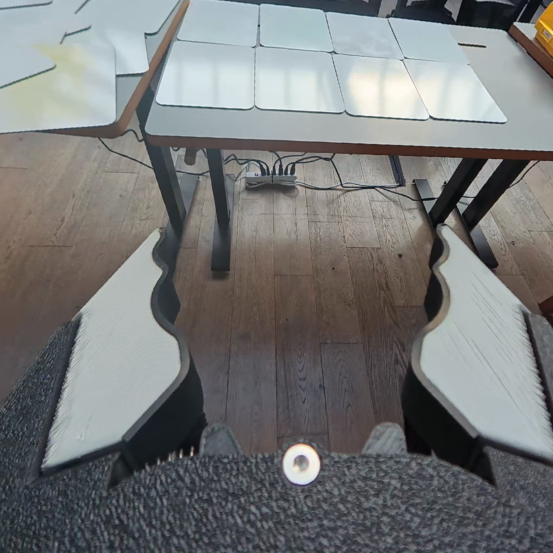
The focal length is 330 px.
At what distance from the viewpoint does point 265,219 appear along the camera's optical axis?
153.9cm

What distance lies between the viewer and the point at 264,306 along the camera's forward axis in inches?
51.71

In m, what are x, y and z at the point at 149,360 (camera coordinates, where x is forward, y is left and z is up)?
(0.078, 0.028, -0.018)

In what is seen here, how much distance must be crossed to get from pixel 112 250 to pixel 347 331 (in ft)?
3.339

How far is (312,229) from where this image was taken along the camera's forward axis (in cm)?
152.2

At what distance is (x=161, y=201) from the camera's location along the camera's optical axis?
1567 mm

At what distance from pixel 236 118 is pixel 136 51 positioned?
32.3 cm

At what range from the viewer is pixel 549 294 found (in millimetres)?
1377

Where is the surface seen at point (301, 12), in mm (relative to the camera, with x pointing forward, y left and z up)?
(1084, -91, 937)

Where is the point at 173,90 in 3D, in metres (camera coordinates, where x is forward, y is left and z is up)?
(0.795, 0.247, 0.460)

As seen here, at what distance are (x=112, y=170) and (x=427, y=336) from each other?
186.4cm

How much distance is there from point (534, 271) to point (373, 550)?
1847 millimetres

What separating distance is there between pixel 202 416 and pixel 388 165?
5.101 ft

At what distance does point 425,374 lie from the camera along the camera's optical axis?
0.228 feet

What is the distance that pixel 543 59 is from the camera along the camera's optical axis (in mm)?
987

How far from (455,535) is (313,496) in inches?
0.79

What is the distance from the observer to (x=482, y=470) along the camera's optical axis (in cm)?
5.8

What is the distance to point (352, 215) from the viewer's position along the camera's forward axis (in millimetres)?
1578
